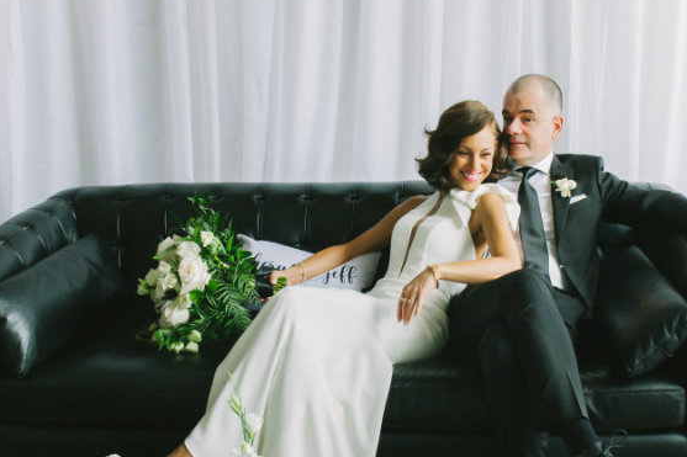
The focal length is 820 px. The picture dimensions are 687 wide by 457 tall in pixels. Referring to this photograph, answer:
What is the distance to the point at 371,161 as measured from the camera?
3611mm

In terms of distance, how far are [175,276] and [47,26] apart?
1860mm

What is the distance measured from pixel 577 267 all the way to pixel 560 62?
4.13 ft

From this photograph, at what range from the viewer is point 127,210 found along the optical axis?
2835 mm

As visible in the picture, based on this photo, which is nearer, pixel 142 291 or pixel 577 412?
pixel 577 412

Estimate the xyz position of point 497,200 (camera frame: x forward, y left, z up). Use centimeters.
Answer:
(240, -46, 8)

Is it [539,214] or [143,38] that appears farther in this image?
[143,38]

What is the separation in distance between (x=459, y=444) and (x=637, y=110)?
1951mm

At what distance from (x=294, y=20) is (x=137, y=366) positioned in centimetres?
183

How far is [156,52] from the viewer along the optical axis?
3.69 meters

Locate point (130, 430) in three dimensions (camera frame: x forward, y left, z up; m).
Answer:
(2.24, 0.58, -0.55)

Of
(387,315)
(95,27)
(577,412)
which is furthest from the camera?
(95,27)

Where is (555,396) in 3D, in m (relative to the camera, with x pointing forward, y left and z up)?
(1.92, -0.51, -0.40)

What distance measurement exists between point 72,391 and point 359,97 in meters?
1.86

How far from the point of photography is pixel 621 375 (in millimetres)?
2096

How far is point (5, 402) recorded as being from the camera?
2233 mm

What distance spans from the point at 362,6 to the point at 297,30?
292 millimetres

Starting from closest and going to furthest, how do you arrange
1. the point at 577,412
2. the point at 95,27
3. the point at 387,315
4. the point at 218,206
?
the point at 577,412, the point at 387,315, the point at 218,206, the point at 95,27

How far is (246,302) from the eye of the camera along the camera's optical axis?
2463 mm

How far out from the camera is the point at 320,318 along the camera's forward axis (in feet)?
7.16

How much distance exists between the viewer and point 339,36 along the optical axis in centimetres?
351

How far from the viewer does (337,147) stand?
3.65m
